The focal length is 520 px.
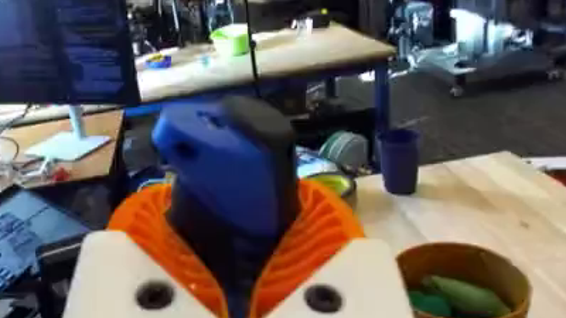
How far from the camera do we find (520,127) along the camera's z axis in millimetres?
3311

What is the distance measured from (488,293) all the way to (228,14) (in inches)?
142.02

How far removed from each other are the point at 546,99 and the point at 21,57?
333.6cm

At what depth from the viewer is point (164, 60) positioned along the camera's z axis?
2623 mm

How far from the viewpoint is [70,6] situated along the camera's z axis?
144.4 centimetres

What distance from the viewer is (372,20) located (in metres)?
5.00

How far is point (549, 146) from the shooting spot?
303.6cm

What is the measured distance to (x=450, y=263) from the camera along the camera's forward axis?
63.7cm

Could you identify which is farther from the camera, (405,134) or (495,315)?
(405,134)

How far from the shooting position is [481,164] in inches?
39.55

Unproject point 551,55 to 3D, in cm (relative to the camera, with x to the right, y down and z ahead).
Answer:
(197.8, -77.4, 410.1)

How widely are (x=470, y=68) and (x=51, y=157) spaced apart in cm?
331.0

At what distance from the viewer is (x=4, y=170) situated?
155.1cm

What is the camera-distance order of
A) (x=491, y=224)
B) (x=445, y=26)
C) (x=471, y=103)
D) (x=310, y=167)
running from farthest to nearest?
(x=445, y=26)
(x=471, y=103)
(x=310, y=167)
(x=491, y=224)

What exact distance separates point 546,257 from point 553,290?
2.74 inches

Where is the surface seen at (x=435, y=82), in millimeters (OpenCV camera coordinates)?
(1182, -605, 4236)

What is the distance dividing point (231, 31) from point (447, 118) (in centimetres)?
162.9

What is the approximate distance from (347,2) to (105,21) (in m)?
4.21

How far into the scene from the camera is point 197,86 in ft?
7.30

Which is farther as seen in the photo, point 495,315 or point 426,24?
point 426,24

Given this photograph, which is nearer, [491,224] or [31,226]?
[491,224]

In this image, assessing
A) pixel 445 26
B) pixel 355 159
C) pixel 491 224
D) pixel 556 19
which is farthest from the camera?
pixel 445 26

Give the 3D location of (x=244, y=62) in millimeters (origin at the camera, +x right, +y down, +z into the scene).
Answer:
(-192, -467, 2495)
